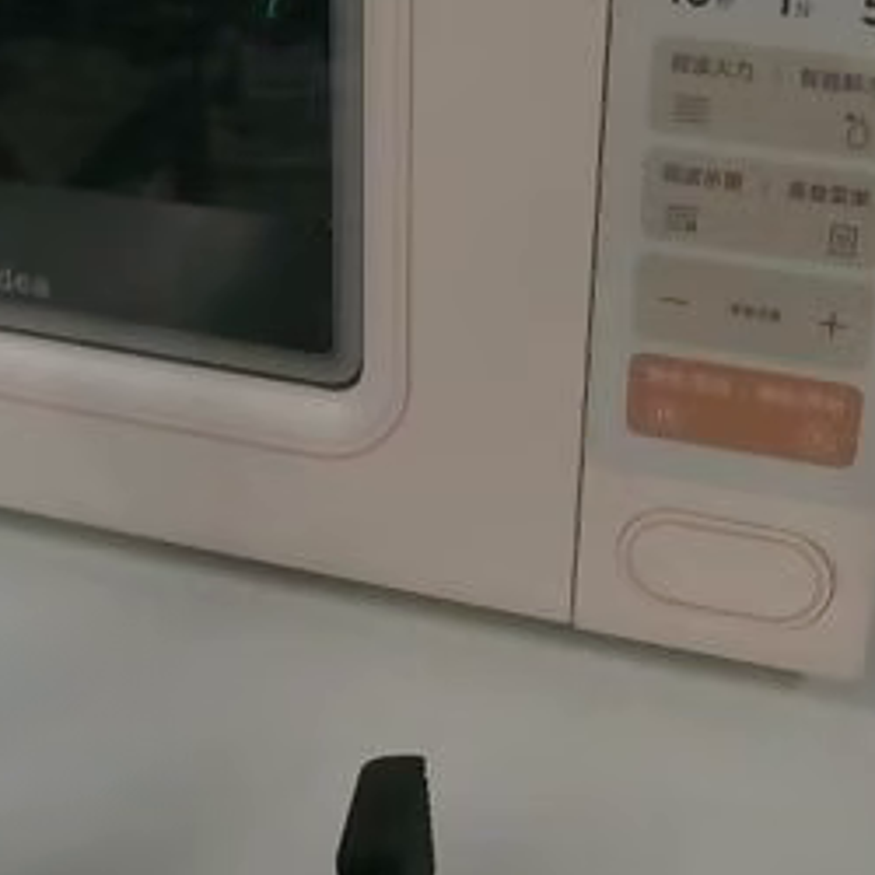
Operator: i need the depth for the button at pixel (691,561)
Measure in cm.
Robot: 36.4 centimetres
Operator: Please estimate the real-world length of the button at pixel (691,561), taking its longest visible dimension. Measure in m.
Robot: 0.056 metres
